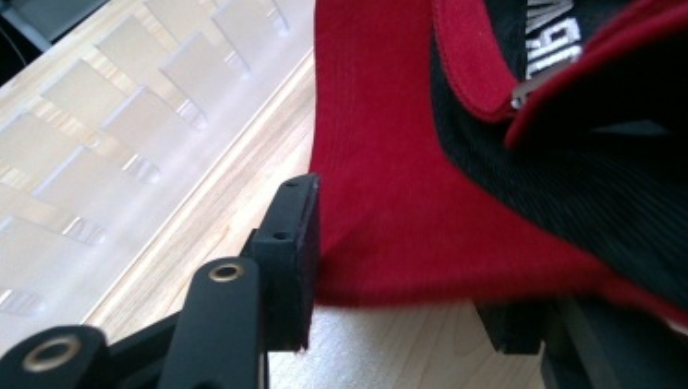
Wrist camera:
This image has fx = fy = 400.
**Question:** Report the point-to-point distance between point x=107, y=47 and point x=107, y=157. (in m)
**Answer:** Somewhere around 0.082 m.

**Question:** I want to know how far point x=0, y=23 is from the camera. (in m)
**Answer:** 1.331 m, roughly.

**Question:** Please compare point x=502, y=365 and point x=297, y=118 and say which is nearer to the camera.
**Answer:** Point x=502, y=365 is nearer.

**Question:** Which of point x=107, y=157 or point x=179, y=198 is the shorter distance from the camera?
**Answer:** The closer one is point x=107, y=157.

